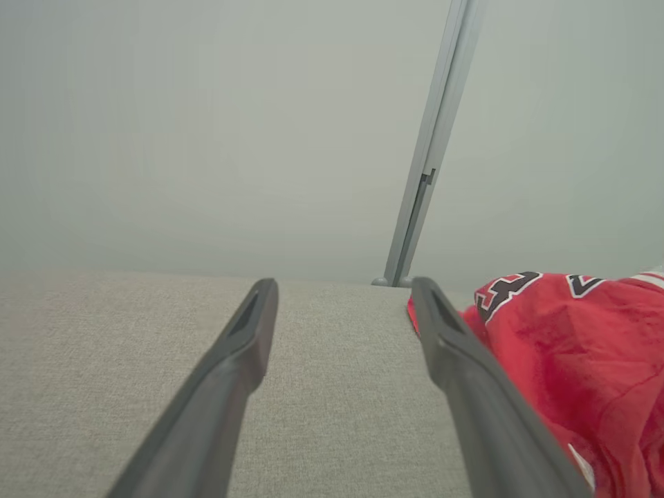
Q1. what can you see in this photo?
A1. there's a bunched-up red cloth with black and white markings, two dark gripper fingers, a metal strip or post, a pale wall and a greyish surface.

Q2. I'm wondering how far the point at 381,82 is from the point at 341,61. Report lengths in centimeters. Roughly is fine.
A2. Just about 8 cm.

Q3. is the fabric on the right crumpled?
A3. yes, it's bunched up

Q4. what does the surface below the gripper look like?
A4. it's a flat, plain grey-beige surface with a fine, fabric-like texture.

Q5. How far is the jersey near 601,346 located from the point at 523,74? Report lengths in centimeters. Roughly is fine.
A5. Just about 62 cm.

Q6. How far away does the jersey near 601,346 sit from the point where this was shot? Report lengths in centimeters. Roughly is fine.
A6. It's about 23 cm away.

